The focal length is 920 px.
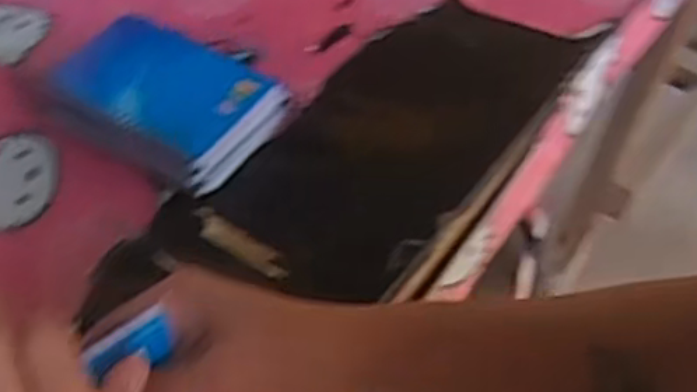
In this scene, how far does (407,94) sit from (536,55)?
102 millimetres

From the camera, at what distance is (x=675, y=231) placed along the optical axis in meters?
1.772

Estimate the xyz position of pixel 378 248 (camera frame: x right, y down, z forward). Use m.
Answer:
(0.017, 0.031, 0.552)

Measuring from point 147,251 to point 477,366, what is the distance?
203mm

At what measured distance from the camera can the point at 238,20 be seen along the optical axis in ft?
2.232

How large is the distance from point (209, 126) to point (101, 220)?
0.284 feet

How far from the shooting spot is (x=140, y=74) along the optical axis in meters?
0.574

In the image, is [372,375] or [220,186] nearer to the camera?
[372,375]

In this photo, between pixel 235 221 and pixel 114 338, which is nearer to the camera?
pixel 114 338

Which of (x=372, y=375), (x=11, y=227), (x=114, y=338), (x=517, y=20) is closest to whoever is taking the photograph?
(x=114, y=338)

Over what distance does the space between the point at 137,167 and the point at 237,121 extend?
69 mm

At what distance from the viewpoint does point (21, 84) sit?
618 mm

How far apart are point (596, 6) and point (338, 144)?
23.8cm

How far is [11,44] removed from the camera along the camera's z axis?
2.151 ft

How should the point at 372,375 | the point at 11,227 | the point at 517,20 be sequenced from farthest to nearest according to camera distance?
1. the point at 517,20
2. the point at 11,227
3. the point at 372,375

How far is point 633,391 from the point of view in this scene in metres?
0.450

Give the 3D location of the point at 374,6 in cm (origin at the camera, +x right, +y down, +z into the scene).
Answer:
(1.8, -14.3, 69.7)

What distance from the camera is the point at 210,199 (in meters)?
0.556

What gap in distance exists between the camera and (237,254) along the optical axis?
0.535m

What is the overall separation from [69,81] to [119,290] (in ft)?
0.474

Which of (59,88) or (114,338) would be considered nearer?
(114,338)

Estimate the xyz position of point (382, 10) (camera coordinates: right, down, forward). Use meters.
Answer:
(0.025, -0.139, 0.695)

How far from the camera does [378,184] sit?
0.581m
